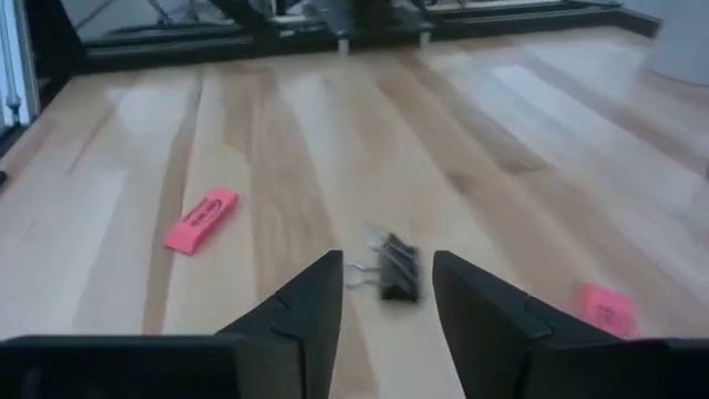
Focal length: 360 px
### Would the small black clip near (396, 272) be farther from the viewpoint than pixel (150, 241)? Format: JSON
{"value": false}

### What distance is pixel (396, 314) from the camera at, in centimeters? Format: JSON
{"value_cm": 17.4}

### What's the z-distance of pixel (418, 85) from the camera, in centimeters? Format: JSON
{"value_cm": 37.9}

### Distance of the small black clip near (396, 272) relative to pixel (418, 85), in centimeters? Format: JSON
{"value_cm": 26.0}

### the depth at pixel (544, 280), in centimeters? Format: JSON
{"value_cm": 18.8}

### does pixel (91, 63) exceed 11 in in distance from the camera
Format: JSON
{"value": true}

